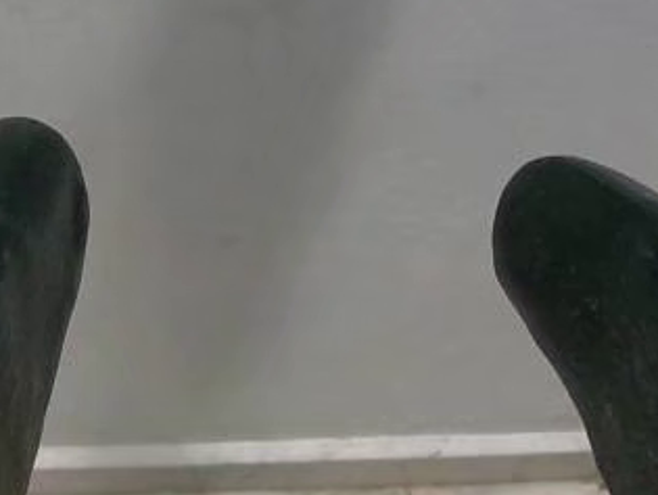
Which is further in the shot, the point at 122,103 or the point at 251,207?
the point at 251,207

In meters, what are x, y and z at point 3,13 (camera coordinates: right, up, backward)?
(-0.126, 0.090, -0.308)

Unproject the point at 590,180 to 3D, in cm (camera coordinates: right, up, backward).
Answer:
(2.9, 0.8, -9.7)

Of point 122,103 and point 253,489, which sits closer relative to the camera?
point 122,103

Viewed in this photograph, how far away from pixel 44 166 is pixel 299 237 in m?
0.357

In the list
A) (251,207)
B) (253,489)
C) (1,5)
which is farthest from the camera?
(253,489)

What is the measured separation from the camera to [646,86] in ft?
1.215

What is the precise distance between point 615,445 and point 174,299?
420 mm

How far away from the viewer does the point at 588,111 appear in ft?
1.246

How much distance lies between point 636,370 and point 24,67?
0.305 meters

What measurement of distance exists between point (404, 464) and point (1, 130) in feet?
2.219

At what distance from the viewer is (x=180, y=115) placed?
36.2 centimetres

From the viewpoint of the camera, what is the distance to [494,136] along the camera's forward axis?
1.280 ft

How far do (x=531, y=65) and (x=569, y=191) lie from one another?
27.2 centimetres

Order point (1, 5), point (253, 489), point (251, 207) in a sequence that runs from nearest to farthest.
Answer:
1. point (1, 5)
2. point (251, 207)
3. point (253, 489)

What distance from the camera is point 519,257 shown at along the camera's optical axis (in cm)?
10.4

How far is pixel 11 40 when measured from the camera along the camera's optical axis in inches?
12.54

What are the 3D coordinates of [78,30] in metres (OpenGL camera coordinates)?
(-0.099, 0.085, -0.318)

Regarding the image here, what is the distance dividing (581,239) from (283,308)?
0.418 m

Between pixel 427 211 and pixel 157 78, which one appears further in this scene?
pixel 427 211

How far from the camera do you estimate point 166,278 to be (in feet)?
1.539

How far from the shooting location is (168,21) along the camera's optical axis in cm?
31.8

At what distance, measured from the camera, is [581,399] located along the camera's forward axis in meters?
0.092
